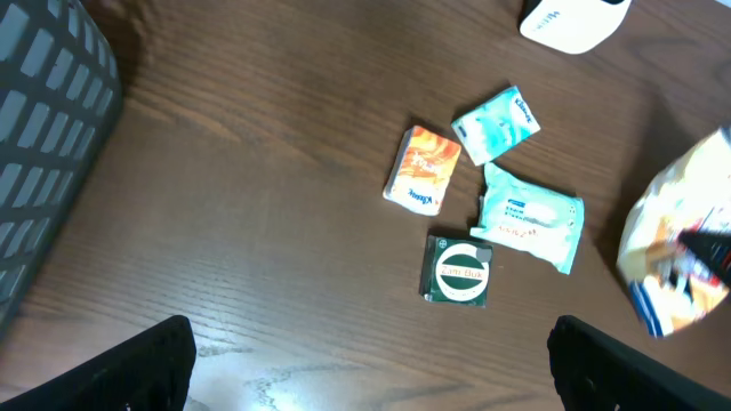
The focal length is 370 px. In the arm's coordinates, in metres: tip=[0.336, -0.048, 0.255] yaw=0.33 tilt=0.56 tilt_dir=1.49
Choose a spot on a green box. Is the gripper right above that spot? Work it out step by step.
Green box: at (458, 258)
Going straight down, the gripper lands at: (299, 256)
Error right in the picture ~ 0.151 m
Error up in the picture ~ -0.002 m
Picture right, in the arm's axes = (cos(yaw), sin(yaw)) = (cos(0.33), sin(0.33)) = (0.946, 0.324)
Picture up, in the arm's axes = (-sin(yaw), cos(yaw)) = (-0.324, 0.946)
Move = error right * picture right + error up * picture up = 0.151 * (0.946, 0.324) + (-0.002) * (-0.324, 0.946) = (0.143, 0.047) m
Target = tip + move = (0.336, -0.048) + (0.143, 0.047) = (0.479, -0.001) m
Distance to move = sqrt(0.143**2 + 0.047**2) = 0.151 m
Lined up (within 0.02 m)? 0.151 >= 0.02, so no
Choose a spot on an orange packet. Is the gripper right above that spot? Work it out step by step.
Orange packet: at (427, 158)
Going straight down, the gripper lands at: (299, 256)
Error right in the picture ~ 0.116 m
Error up in the picture ~ 0.094 m
Picture right, in the arm's axes = (cos(yaw), sin(yaw)) = (cos(0.33), sin(0.33)) = (0.946, 0.324)
Picture up, in the arm's axes = (-sin(yaw), cos(yaw)) = (-0.324, 0.946)
Move = error right * picture right + error up * picture up = 0.116 * (0.946, 0.324) + 0.094 * (-0.324, 0.946) = (0.079, 0.127) m
Target = tip + move = (0.336, -0.048) + (0.079, 0.127) = (0.415, 0.079) m
Distance to move = sqrt(0.079**2 + 0.127**2) = 0.150 m
Lined up (within 0.02 m)? 0.150 >= 0.02, so no
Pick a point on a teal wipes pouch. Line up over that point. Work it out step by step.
Teal wipes pouch: at (531, 217)
Going straight down, the gripper lands at: (299, 256)
Error right in the picture ~ 0.225 m
Error up in the picture ~ 0.039 m
Picture right, in the arm's axes = (cos(yaw), sin(yaw)) = (cos(0.33), sin(0.33)) = (0.946, 0.324)
Picture up, in the arm's axes = (-sin(yaw), cos(yaw)) = (-0.324, 0.946)
Move = error right * picture right + error up * picture up = 0.225 * (0.946, 0.324) + 0.039 * (-0.324, 0.946) = (0.200, 0.110) m
Target = tip + move = (0.336, -0.048) + (0.200, 0.110) = (0.536, 0.062) m
Distance to move = sqrt(0.200**2 + 0.110**2) = 0.228 m
Lined up before moving (within 0.02 m)? 0.228 >= 0.02, so no
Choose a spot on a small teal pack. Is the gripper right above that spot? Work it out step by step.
Small teal pack: at (498, 125)
Going straight down, the gripper lands at: (299, 256)
Error right in the picture ~ 0.191 m
Error up in the picture ~ 0.130 m
Picture right, in the arm's axes = (cos(yaw), sin(yaw)) = (cos(0.33), sin(0.33)) = (0.946, 0.324)
Picture up, in the arm's axes = (-sin(yaw), cos(yaw)) = (-0.324, 0.946)
Move = error right * picture right + error up * picture up = 0.191 * (0.946, 0.324) + 0.130 * (-0.324, 0.946) = (0.139, 0.185) m
Target = tip + move = (0.336, -0.048) + (0.139, 0.185) = (0.475, 0.137) m
Distance to move = sqrt(0.139**2 + 0.185**2) = 0.231 m
Lined up (within 0.02 m)? 0.231 >= 0.02, so no
